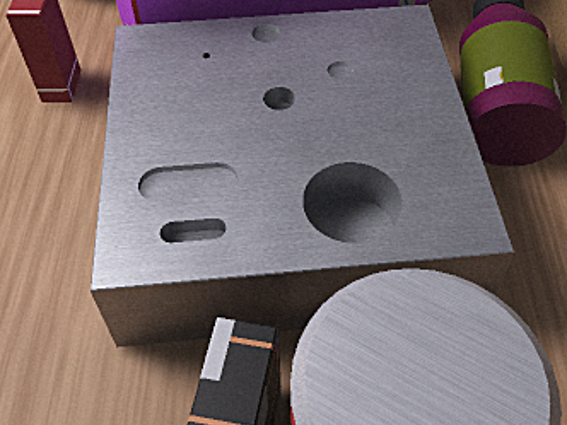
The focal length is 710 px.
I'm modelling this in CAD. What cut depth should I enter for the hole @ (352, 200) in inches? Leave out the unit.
1
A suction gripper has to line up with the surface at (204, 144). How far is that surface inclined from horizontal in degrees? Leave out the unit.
0
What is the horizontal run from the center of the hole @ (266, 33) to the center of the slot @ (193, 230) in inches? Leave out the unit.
5
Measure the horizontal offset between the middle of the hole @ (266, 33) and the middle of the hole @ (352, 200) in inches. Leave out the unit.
5
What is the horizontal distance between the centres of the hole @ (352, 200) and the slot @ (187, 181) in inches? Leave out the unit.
3
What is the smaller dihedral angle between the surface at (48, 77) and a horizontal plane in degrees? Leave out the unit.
90
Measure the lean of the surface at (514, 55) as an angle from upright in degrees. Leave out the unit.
84
